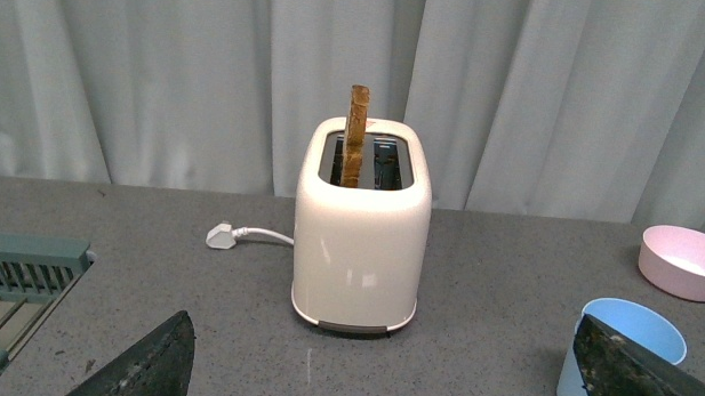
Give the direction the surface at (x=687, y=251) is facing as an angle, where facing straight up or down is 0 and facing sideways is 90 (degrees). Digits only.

49

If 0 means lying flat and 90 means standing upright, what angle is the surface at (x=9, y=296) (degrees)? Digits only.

10

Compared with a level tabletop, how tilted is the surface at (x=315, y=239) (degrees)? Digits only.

89

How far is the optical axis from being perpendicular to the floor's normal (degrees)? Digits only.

28

